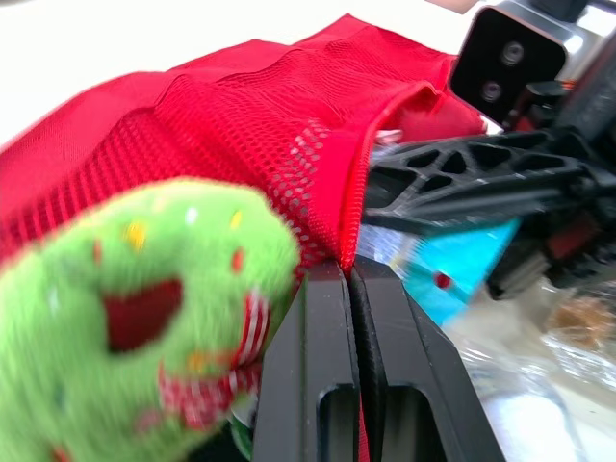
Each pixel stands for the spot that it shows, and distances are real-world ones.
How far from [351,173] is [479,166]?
0.038m

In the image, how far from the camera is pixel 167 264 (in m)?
0.080

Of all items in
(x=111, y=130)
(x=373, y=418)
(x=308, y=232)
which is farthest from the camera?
(x=111, y=130)

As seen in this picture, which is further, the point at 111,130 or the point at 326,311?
the point at 111,130

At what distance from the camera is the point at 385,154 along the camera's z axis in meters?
0.115

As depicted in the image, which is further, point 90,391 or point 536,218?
point 536,218

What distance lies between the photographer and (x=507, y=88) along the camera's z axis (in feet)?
0.476

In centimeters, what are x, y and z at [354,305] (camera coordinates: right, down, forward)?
(0.9, 1.5, 7.5)

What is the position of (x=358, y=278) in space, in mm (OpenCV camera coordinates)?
(10, 10, 78)

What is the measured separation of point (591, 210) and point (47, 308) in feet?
0.428

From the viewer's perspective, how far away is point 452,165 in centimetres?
11.0

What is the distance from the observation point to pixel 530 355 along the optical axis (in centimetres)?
15.3

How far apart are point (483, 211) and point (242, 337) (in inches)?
2.71

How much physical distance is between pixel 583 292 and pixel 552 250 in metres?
0.070

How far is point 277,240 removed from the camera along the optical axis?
3.56 inches

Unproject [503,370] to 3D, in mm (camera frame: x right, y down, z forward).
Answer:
(77, 55, 147)

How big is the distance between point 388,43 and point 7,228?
33.0cm

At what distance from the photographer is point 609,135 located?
0.102m

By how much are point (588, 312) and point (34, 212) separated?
223 millimetres

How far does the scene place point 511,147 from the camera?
10.6cm

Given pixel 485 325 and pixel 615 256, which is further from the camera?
pixel 485 325

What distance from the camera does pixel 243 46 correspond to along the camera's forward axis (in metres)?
0.308

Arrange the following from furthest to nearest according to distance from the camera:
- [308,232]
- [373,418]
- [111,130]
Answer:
[111,130], [308,232], [373,418]
